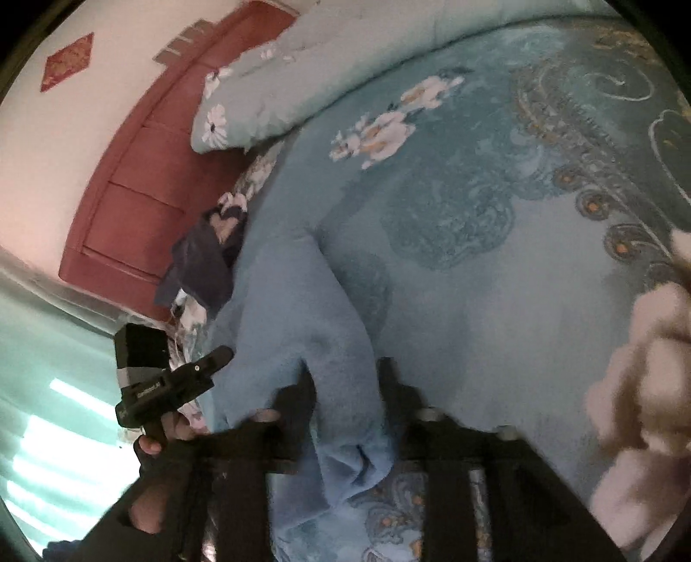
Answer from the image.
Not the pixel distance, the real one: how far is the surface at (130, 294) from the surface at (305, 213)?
~0.863 metres
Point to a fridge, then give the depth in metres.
This photo doesn't show any fridge.
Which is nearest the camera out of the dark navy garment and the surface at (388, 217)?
the surface at (388, 217)
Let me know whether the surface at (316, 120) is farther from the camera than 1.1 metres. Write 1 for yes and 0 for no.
0
